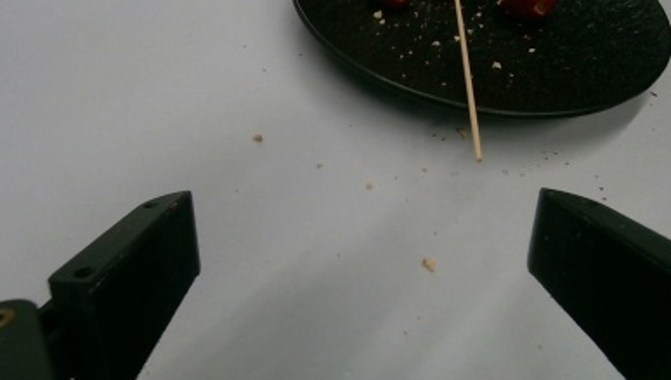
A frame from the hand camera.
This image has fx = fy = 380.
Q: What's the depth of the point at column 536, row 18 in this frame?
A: About 21.5 centimeters
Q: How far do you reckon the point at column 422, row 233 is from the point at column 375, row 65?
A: About 8.1 centimeters
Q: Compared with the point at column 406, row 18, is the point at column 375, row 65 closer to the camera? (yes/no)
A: Yes
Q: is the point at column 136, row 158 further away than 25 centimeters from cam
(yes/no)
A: No
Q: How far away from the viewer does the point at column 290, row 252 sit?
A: About 14.5 centimeters
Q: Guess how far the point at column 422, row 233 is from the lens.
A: About 15.2 centimeters
